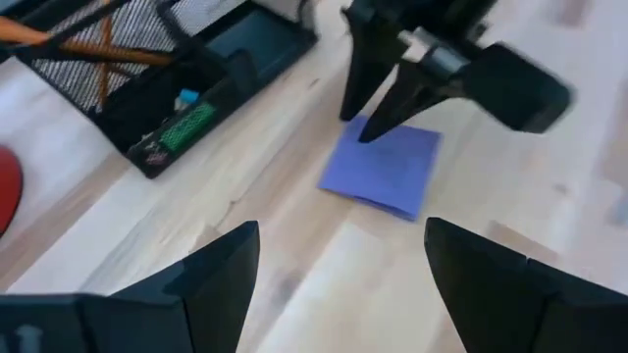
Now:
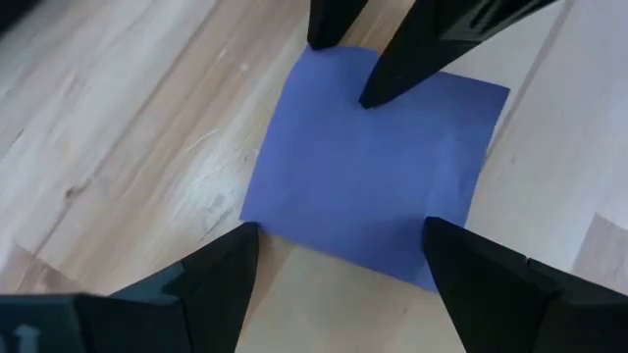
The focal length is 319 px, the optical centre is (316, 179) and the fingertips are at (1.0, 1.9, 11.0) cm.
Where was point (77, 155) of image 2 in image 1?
[237, 184]
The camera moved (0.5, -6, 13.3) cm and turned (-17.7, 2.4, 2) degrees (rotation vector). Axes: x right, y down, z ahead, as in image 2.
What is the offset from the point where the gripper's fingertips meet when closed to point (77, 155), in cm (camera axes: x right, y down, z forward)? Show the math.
In image 1: (237, 184)
Lens distortion: small
Corrected for the turn = (237, 184) rotated by (17.7, -2.4, -2) degrees = (217, 85)
Disparity in x = 217 - 77 = 140 px
Pixels from centre = 217 - 316 = -99 px
Depth = (focal length × move right - pixels from centre × move ahead) / disparity = (319 × 0.5 - (-99) × 13.3) / 140 = (159.5 - (-1316.7)) / 140 = 1476.2 / 140 = 10.5 cm
Right of the camera ≈ -8.0 cm
Down from the camera ≈ -0.8 cm
Offset = (right, down, depth) - fingertips = (-8.0, -0.8, 10.5) - (1.0, 1.9, 11.0) = (-9.0, -2.7, -0.5) cm
If I closed now, would that point be between the fingertips? no
